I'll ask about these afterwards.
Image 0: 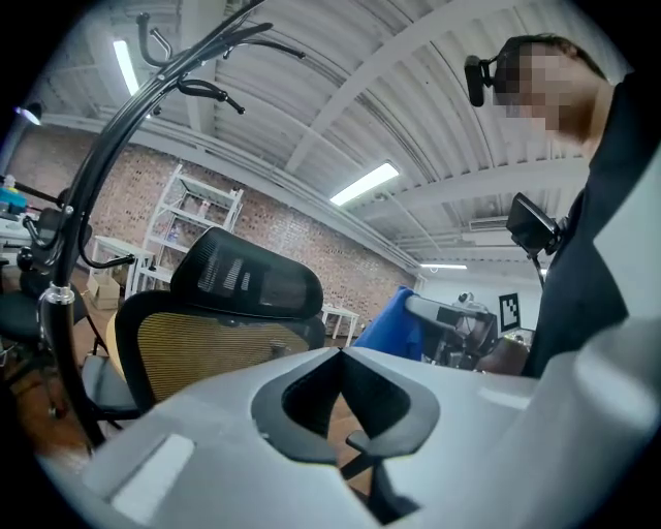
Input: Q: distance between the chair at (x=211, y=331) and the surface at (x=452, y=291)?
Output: 17.0 ft
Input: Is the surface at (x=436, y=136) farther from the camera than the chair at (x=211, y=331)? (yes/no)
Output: Yes
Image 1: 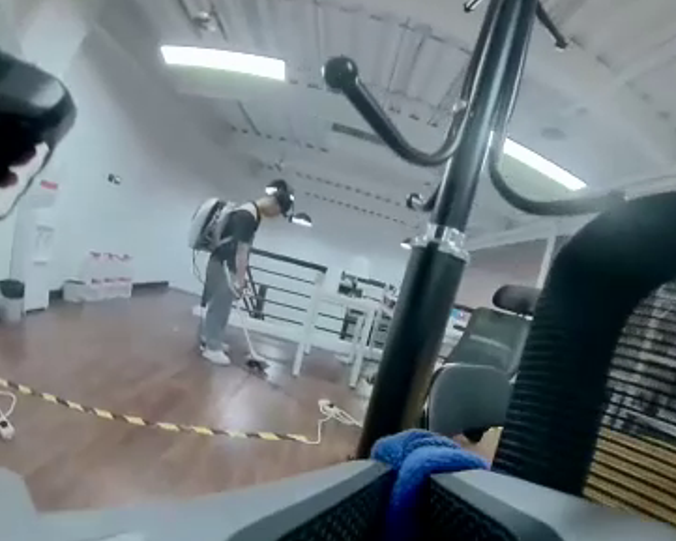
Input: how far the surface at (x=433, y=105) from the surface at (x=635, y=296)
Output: 11.5 ft
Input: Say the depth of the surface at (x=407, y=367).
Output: 0.7 ft
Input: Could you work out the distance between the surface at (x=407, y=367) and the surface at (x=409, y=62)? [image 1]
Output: 10.1 ft
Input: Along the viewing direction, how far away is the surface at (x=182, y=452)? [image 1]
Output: 3.7 ft
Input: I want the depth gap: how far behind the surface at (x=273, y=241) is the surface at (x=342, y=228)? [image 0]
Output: 2.2 ft
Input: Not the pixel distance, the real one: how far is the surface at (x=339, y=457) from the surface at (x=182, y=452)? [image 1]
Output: 2.6 ft
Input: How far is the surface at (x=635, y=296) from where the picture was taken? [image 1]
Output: 0.3 ft
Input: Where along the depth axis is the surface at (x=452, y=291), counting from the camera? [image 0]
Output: 12.7 ft
